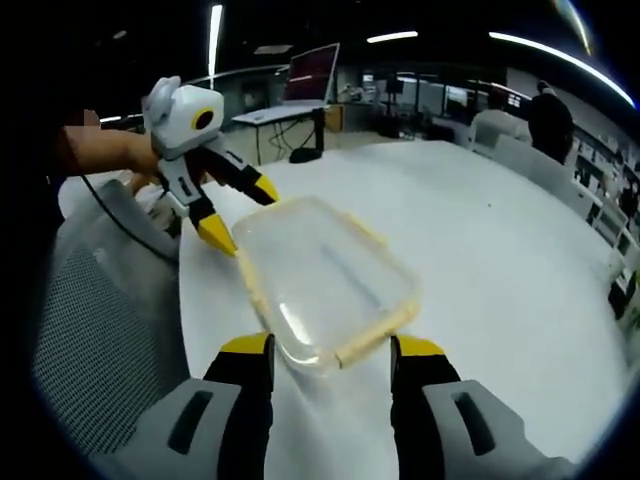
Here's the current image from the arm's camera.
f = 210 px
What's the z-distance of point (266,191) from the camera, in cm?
23.1 centimetres.

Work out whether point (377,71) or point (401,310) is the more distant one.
Point (377,71).

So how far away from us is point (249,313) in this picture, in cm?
20.3 centimetres.

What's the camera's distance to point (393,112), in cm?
395.0 centimetres.

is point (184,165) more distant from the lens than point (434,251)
No.

